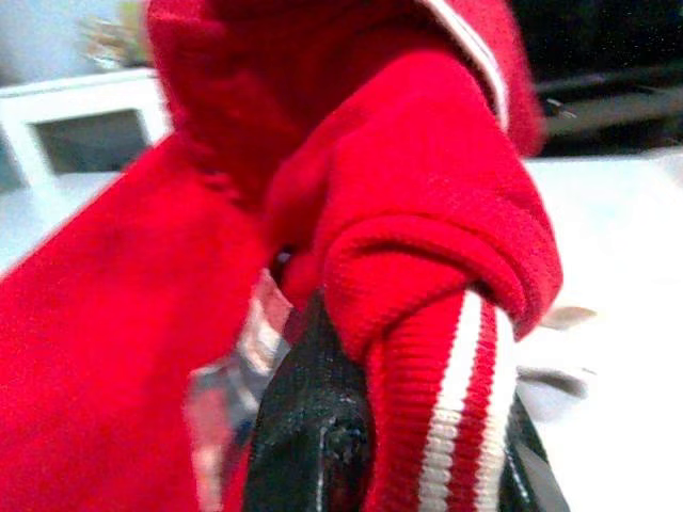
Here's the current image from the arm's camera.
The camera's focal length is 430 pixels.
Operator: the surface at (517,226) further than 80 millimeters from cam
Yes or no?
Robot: No
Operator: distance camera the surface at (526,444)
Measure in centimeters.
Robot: 6.1 centimeters
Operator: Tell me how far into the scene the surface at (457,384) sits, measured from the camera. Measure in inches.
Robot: 2.1 inches
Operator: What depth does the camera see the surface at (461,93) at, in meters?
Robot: 0.075 meters
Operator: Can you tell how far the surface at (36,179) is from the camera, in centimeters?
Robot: 102.8 centimeters
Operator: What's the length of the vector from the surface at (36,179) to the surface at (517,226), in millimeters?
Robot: 1237 millimeters
